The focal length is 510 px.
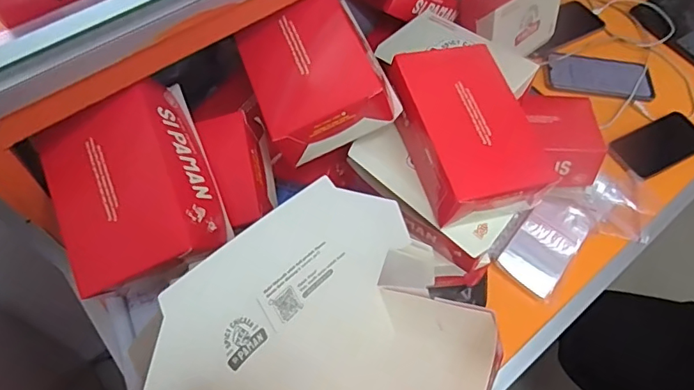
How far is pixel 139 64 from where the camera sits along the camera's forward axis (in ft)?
1.374

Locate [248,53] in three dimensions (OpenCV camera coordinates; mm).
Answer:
(-96, -139, 498)

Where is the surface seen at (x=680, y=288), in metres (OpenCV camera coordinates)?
(1.340, 0.376, 2.033)

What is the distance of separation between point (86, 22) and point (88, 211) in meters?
0.153

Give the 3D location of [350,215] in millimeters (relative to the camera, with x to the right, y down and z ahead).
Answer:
(3, 19, 454)

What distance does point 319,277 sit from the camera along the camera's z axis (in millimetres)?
436

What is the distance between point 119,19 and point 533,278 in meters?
0.521

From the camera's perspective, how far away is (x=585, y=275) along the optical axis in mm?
633

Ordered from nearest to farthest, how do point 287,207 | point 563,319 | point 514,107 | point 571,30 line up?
point 287,207 < point 514,107 < point 563,319 < point 571,30

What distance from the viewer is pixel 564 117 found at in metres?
0.669

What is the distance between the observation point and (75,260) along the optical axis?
1.384 feet

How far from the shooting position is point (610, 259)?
64.8 cm

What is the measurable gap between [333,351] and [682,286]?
2099mm

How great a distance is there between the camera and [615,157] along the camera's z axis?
0.730 meters

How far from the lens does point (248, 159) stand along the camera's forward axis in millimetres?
480

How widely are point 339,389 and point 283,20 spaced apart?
0.351 meters

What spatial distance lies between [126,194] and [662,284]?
2253 mm

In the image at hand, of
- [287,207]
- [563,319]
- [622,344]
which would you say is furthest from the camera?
[622,344]

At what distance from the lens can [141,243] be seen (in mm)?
418

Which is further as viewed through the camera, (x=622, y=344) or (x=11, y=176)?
(x=622, y=344)

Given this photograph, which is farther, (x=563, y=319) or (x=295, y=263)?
(x=563, y=319)

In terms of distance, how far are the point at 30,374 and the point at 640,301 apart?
1141mm

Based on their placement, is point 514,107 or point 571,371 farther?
point 571,371
